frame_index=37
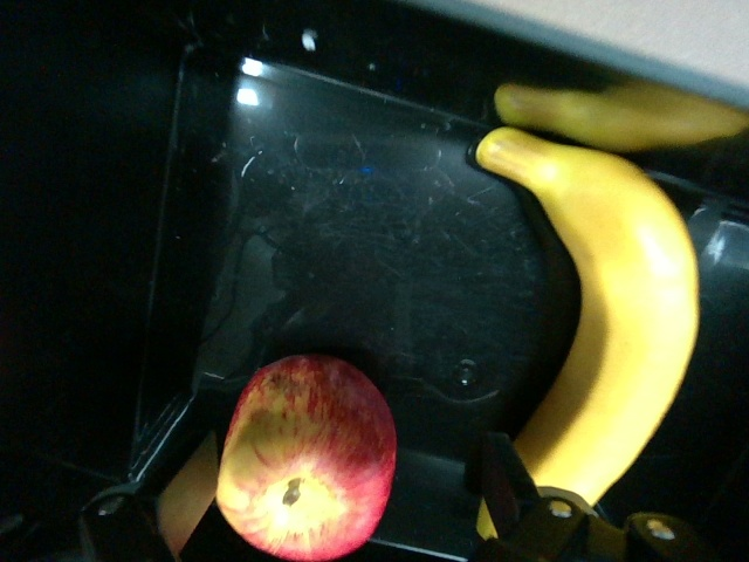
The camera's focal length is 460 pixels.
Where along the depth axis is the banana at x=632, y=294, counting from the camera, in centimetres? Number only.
16.3
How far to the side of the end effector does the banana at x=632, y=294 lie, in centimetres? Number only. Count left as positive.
-10.2
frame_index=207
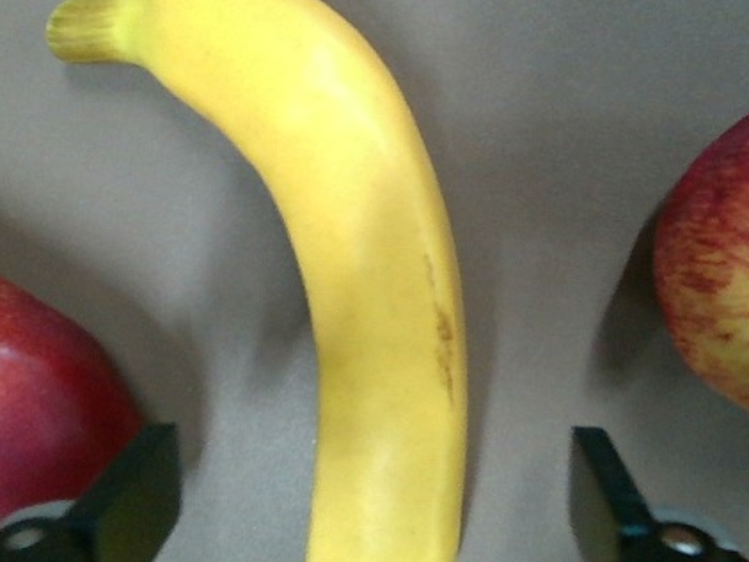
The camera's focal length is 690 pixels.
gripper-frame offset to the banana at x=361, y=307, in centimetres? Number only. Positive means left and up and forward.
[0.1, 4.2, -1.5]
